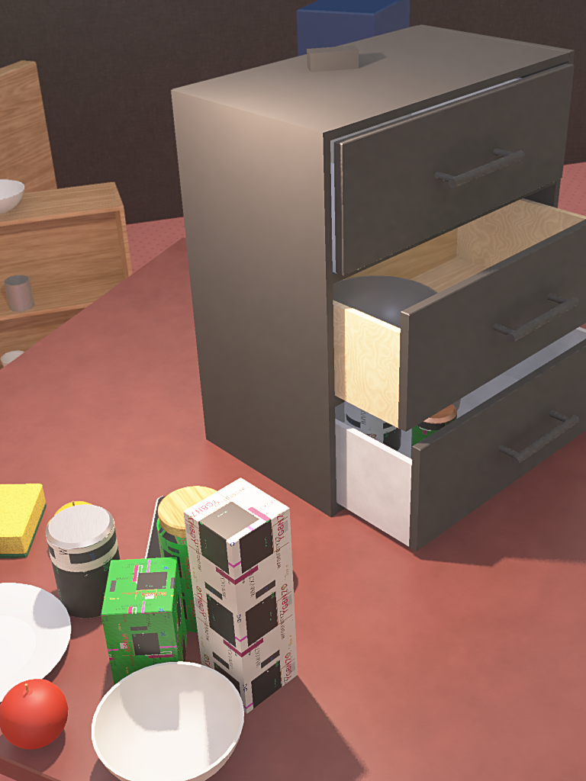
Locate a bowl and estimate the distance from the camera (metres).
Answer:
(168,724), 0.980 metres

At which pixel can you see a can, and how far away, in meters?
[82,557], 1.064 meters

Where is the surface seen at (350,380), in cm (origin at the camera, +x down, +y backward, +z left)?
(-1.1, -114.4, -6.6)

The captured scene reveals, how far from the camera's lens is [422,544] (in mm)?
1176

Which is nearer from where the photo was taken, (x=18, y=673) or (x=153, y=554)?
(x=18, y=673)

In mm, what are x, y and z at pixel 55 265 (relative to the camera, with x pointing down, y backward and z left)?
(-344, -2729, 652)

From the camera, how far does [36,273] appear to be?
272.6cm

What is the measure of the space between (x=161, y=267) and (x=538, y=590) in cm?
106.2

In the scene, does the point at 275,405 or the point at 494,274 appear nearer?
the point at 494,274

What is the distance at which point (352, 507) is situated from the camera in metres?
1.240

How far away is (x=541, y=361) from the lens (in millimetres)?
1447

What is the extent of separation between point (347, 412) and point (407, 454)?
0.104m

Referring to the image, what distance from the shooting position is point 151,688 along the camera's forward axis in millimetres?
987

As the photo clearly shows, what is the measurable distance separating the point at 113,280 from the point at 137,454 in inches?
56.16

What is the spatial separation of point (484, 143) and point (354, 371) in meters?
0.312

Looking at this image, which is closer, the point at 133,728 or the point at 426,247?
the point at 133,728

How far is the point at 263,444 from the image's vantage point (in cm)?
130.3

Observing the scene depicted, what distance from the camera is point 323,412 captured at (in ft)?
3.861

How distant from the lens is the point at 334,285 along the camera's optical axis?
1285 millimetres
